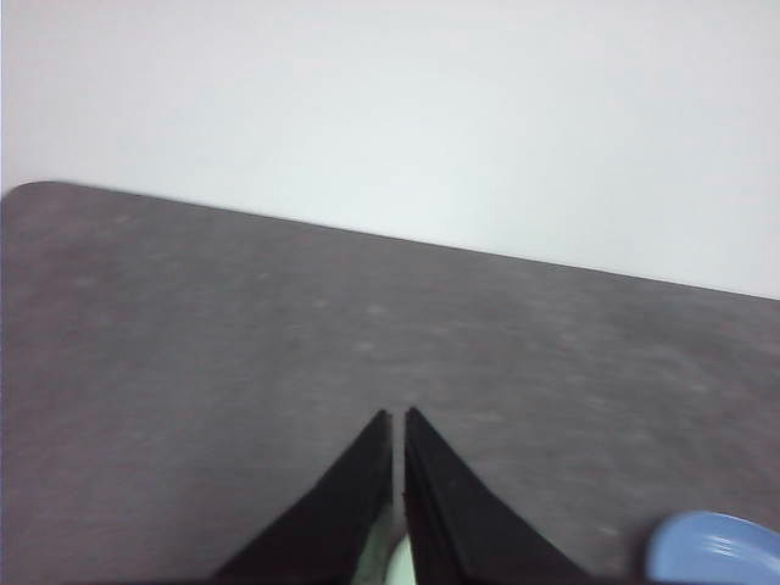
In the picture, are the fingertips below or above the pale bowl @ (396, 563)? The fingertips appear above the pale bowl @ (396, 563) in the picture.
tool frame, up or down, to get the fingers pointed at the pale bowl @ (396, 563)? Move the gripper down.
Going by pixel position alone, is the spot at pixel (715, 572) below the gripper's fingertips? Yes.
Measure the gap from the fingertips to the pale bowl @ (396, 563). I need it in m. 0.306 meters from the fingertips.
